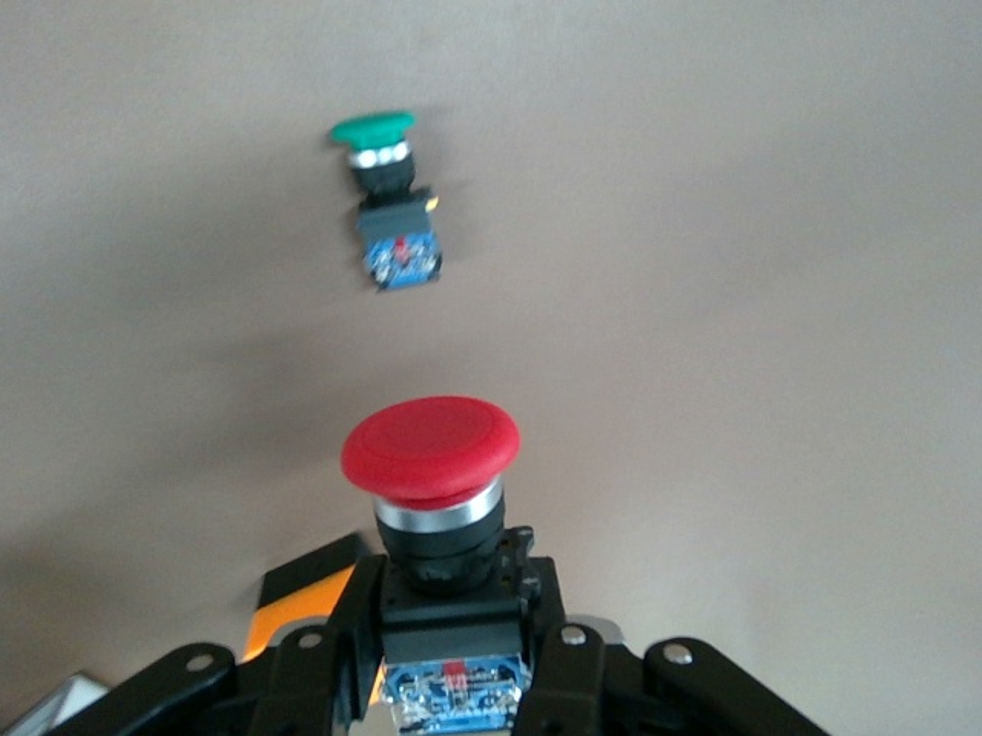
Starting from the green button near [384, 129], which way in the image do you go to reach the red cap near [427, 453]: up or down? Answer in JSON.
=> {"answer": "down"}
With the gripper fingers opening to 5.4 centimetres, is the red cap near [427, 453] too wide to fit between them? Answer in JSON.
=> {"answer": false}
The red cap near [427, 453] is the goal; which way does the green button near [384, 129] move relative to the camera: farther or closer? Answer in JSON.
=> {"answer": "closer"}
